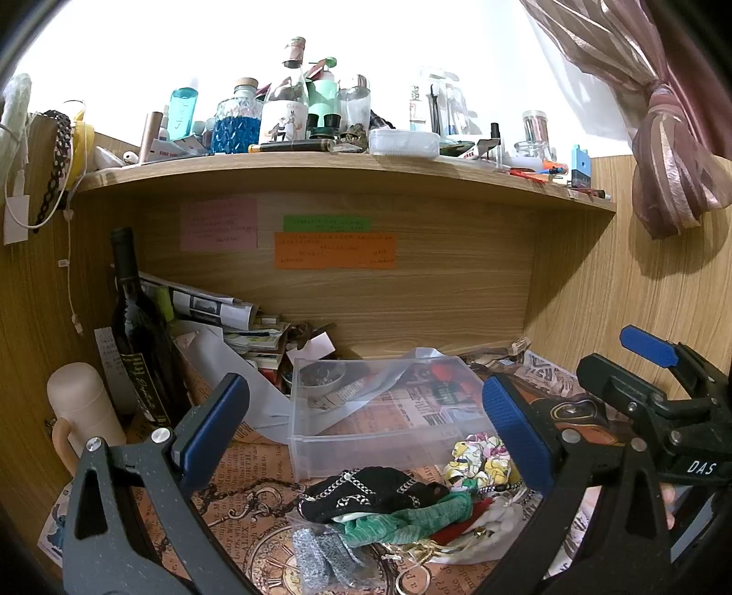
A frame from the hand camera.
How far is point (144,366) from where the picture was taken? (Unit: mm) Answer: Roughly 223 mm
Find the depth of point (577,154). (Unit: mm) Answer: Roughly 326 mm
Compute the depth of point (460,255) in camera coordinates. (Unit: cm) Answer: Roughly 50.9 cm
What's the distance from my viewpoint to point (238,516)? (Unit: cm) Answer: Roughly 19.6 cm
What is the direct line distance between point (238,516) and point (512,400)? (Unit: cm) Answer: Roughly 28.4 cm
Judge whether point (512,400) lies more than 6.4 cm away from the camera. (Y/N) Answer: Y
